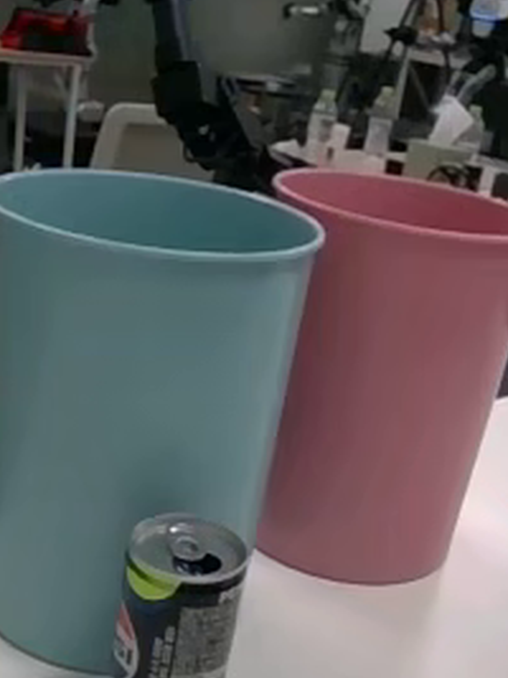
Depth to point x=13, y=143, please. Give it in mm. About 6065 millimetres
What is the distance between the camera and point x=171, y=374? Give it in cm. About 43 centimetres
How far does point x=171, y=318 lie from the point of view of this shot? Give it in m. About 0.42 metres
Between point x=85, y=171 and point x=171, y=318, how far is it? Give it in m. About 0.16 metres
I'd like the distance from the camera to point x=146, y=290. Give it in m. About 0.42 metres
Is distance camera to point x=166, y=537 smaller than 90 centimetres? Yes
